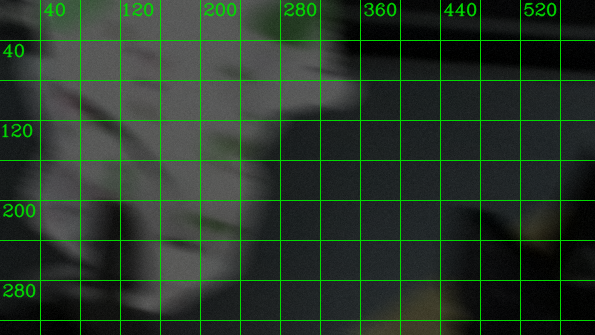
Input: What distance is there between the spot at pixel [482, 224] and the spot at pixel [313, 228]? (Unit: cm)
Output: It's about 41.8 cm.
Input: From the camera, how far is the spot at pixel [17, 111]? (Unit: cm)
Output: 45.2 cm.
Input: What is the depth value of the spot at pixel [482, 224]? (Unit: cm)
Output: 17.7 cm, roughly.
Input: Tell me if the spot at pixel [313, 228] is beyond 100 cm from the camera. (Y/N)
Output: N.
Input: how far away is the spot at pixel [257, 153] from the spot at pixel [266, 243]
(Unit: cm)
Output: Looks like 9.6 cm.
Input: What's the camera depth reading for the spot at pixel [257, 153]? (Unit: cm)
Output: Its depth is about 52.7 cm.
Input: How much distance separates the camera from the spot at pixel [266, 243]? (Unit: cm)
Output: Roughly 59.3 cm.
